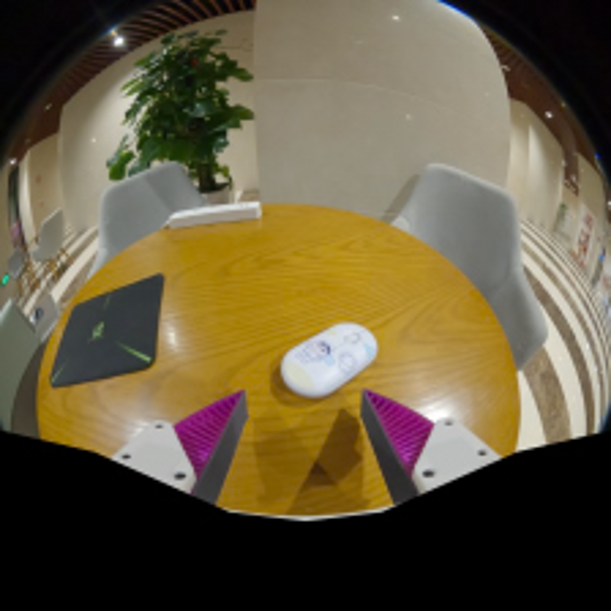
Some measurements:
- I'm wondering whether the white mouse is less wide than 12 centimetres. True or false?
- True.
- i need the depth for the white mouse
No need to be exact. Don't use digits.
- Twenty-two centimetres.
